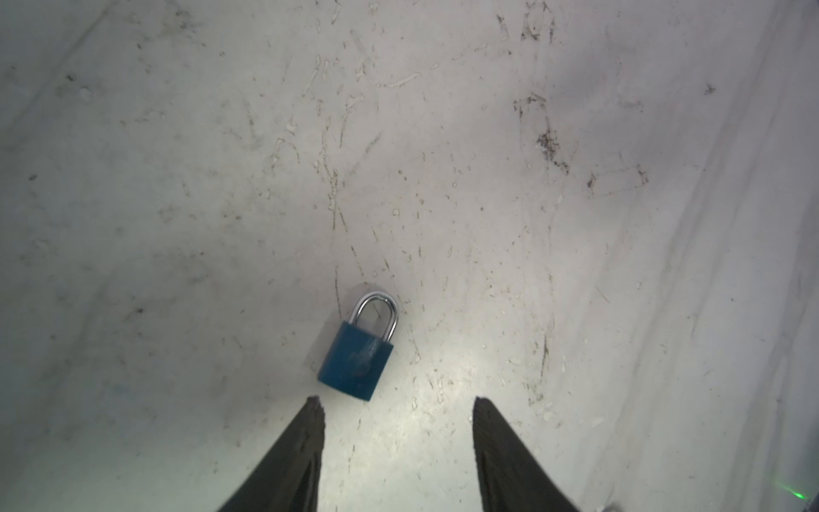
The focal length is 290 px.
Question: How long is a straight line from the fingertips to the blue lock at [356, 354] in centimeters? Return JSON.
Answer: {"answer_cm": 3.4}

